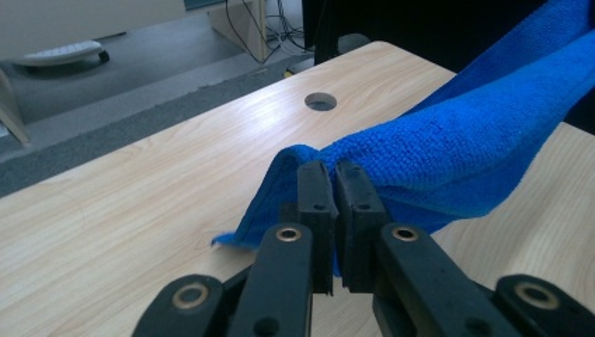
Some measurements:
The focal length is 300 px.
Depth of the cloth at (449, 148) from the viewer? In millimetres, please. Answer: 130
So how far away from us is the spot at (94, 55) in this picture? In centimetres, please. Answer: 162.6
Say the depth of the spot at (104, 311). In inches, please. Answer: 10.0
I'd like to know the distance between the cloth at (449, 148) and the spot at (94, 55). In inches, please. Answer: 78.0
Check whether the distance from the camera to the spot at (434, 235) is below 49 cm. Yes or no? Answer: Yes
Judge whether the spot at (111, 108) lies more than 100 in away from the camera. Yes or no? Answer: No
